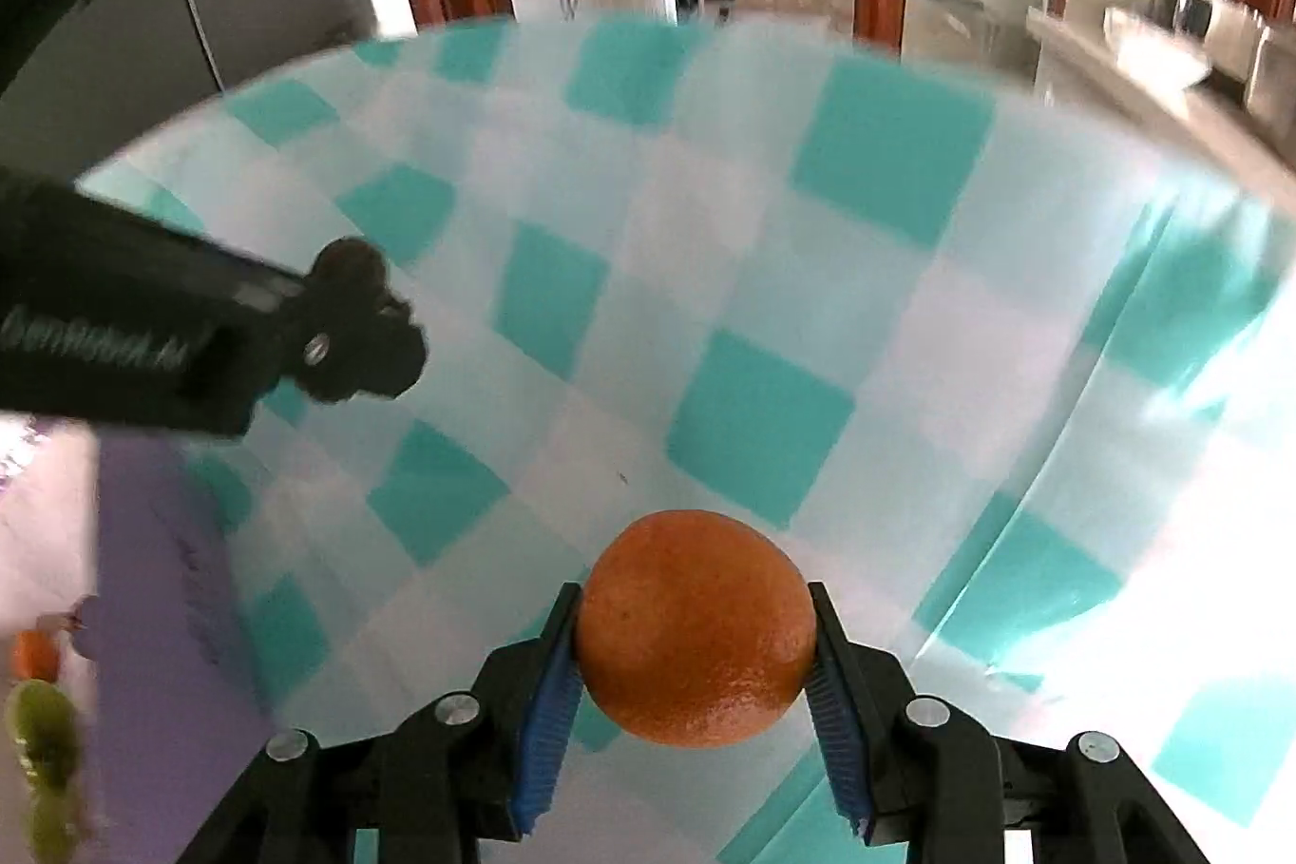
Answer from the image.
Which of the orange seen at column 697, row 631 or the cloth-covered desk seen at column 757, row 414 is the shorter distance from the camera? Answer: The orange is nearer.
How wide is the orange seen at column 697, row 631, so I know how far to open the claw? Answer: About 4.3 cm, judging by the image.
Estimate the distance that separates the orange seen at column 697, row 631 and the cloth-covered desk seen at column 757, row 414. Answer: About 12.9 cm, straight-line.
